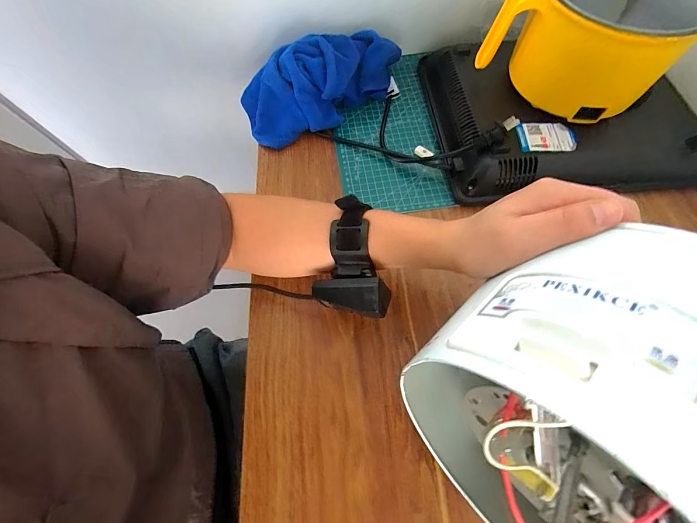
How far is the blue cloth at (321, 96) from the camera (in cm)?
48.4
